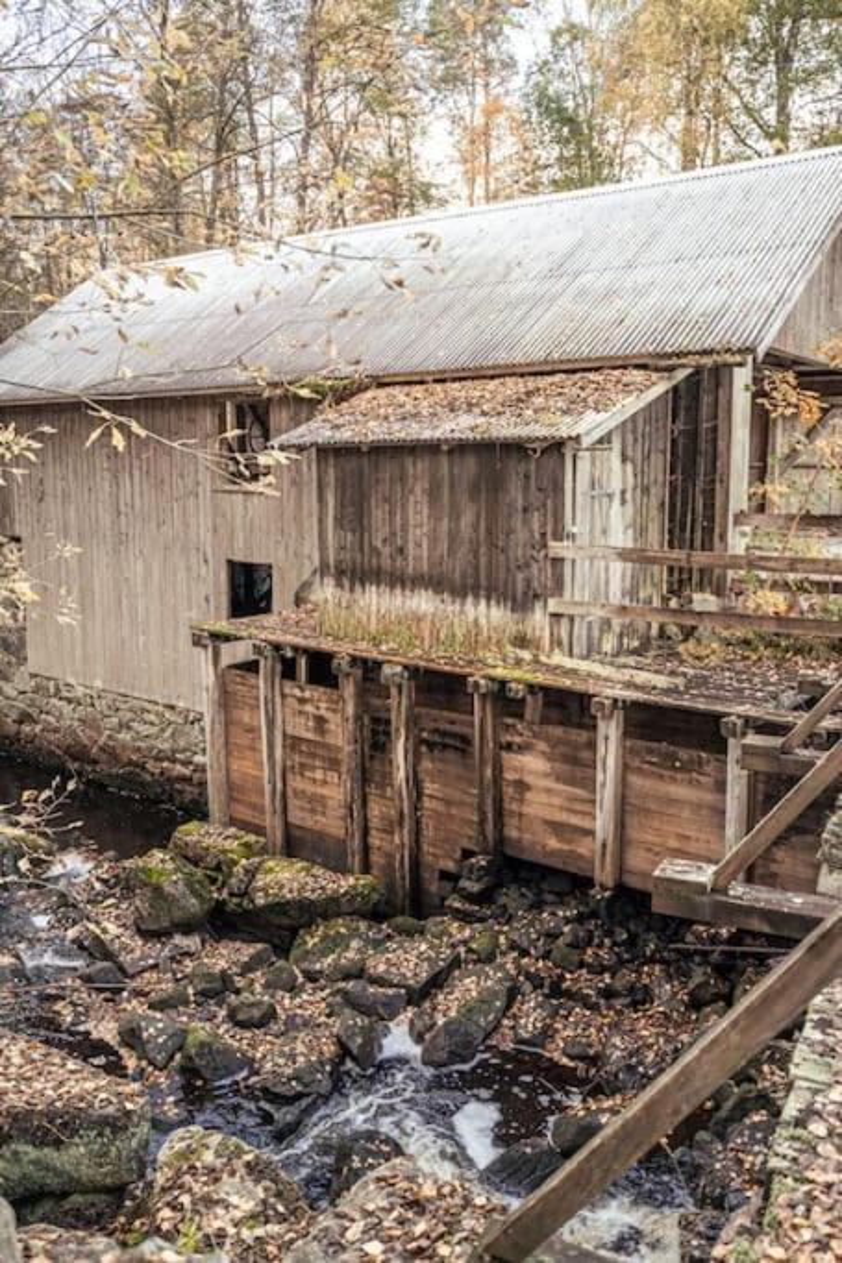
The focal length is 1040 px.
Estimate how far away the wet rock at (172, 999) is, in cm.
965.6
